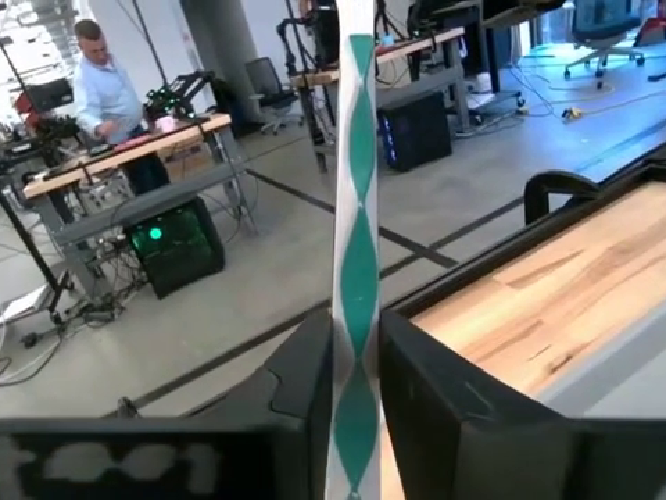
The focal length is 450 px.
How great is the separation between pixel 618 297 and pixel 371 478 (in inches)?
16.72

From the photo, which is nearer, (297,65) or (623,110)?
(623,110)

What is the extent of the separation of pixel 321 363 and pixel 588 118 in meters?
4.25

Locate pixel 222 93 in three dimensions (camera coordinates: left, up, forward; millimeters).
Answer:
(1548, 2181, 6243)

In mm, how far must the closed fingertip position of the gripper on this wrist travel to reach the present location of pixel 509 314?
385

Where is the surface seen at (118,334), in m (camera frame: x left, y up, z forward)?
(1.224, -0.479, 2.509)

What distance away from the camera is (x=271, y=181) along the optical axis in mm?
4441

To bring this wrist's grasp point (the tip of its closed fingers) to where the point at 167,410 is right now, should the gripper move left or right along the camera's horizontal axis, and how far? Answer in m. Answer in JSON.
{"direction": "left", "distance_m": 0.693}

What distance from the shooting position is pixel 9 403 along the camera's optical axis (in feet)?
7.10

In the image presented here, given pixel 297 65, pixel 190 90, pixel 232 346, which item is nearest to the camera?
pixel 232 346

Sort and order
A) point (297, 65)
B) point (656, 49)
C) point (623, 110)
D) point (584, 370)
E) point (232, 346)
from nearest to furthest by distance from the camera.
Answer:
point (584, 370) → point (232, 346) → point (623, 110) → point (297, 65) → point (656, 49)

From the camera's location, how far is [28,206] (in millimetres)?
2727

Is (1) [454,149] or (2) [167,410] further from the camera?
(1) [454,149]

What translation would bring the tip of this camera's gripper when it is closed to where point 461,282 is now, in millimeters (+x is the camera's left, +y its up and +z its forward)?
(-138, -17, 403)

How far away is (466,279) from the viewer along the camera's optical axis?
0.52 meters

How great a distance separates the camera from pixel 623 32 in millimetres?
4768

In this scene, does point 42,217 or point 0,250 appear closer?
point 42,217

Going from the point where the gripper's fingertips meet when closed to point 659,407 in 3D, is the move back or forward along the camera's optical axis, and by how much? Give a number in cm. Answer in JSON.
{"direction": "forward", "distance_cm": 21.1}

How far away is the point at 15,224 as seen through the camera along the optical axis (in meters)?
2.77

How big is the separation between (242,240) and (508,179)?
188.5 centimetres

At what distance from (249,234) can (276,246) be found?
0.43m

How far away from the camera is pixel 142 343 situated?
2351 millimetres

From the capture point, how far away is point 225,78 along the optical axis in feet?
20.31

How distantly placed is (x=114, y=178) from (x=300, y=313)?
5.796 ft

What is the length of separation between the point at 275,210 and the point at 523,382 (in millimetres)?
3391

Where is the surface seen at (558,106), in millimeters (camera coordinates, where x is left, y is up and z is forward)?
(-2034, 1298, 4123)

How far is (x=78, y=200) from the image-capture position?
2.85 meters
